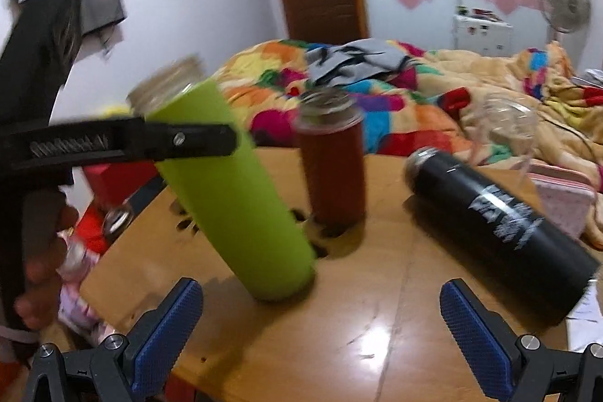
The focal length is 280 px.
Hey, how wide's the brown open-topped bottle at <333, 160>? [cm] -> 5.4 centimetres
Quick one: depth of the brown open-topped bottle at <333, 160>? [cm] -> 23.2 centimetres
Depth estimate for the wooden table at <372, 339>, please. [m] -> 0.193 metres
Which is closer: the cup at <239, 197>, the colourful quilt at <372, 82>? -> the cup
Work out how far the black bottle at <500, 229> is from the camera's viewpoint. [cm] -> 18.8 centimetres
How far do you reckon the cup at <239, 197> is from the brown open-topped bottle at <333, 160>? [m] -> 0.092 metres
